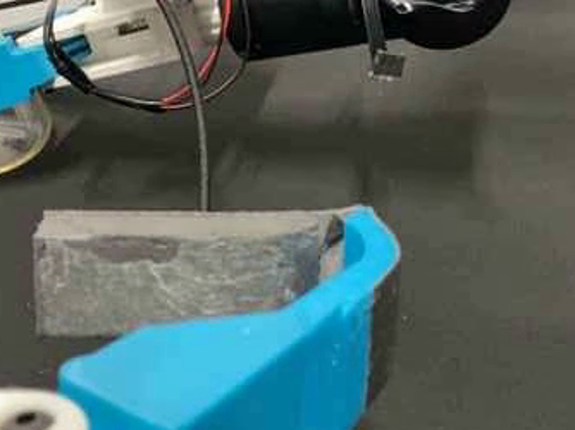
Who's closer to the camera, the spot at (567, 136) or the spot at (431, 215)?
The spot at (431, 215).

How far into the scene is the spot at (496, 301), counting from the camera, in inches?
13.0 inches.

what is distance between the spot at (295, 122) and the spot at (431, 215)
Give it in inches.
4.8 inches.

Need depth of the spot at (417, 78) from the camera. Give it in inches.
20.2 inches.

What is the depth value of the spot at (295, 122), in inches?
18.4 inches.

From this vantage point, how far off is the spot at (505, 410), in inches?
11.2 inches.

